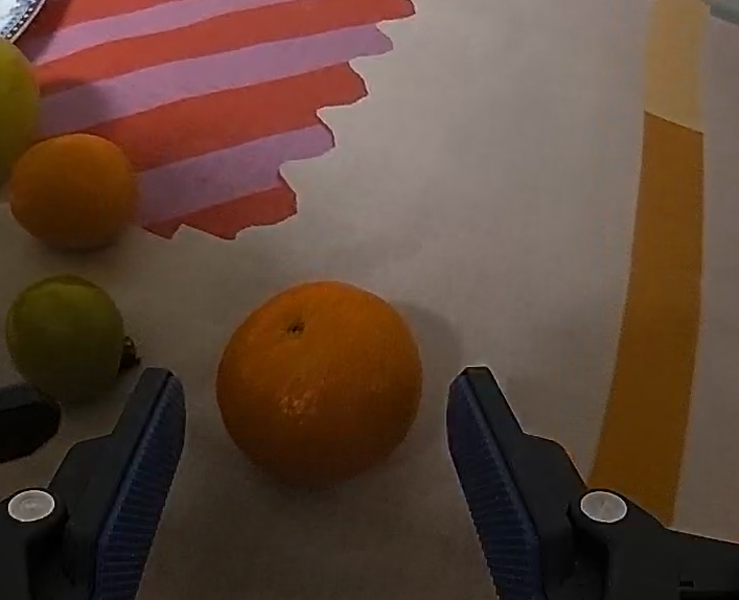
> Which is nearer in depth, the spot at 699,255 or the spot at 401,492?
The spot at 401,492.
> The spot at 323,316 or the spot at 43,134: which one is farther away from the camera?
The spot at 43,134.
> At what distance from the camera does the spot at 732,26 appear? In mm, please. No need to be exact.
Around 231 mm.
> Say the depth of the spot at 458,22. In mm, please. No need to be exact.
Around 231 mm.
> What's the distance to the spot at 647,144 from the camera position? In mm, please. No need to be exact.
Around 205 mm.
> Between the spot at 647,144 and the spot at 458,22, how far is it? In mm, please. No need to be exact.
Around 87 mm.
